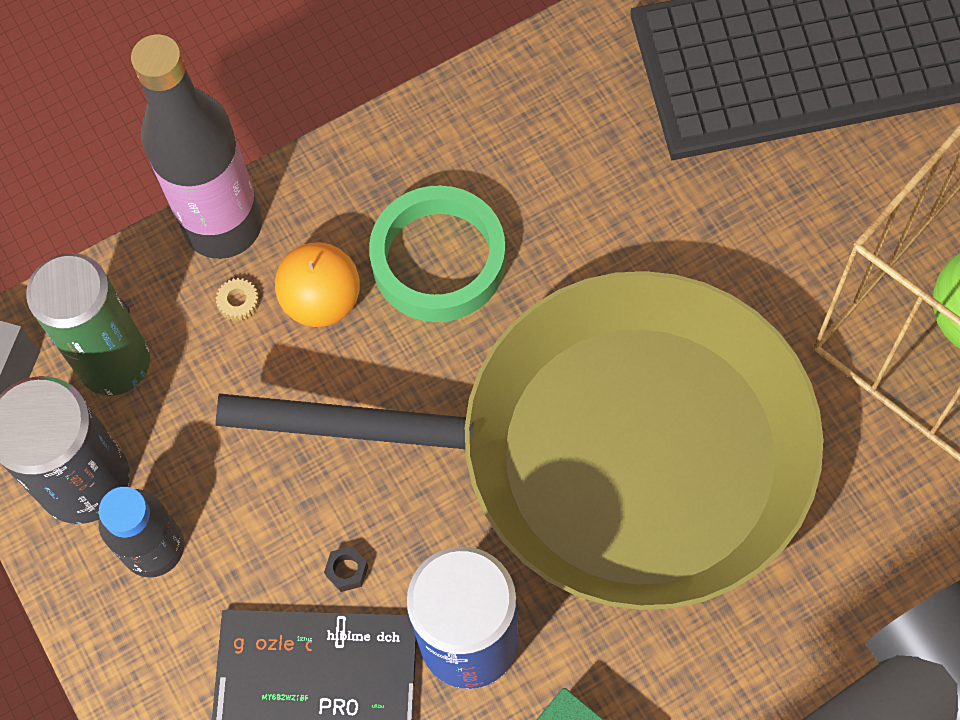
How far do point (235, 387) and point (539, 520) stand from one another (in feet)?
0.78

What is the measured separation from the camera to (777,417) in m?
1.16

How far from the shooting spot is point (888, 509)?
3.764 ft

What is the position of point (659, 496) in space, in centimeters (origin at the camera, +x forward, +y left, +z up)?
(115.2, -12.3, -9.4)

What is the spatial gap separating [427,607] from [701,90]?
47.2cm

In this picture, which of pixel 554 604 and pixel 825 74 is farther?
pixel 825 74

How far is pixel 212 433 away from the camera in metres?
1.19

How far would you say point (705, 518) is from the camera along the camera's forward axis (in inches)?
45.09

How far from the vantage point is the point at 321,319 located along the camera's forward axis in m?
1.18

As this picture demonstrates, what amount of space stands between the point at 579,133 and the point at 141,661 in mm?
499

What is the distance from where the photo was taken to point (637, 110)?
1268mm

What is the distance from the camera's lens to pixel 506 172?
49.32 inches

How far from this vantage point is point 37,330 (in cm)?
121.9

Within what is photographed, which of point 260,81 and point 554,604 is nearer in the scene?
point 554,604

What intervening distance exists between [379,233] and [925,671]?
0.59m

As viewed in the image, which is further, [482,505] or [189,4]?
[189,4]

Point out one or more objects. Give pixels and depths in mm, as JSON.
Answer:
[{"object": "can", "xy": [59, 448], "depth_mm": 1055}]

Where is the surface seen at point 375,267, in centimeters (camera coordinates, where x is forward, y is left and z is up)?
(120.1, 7.5, 6.6)
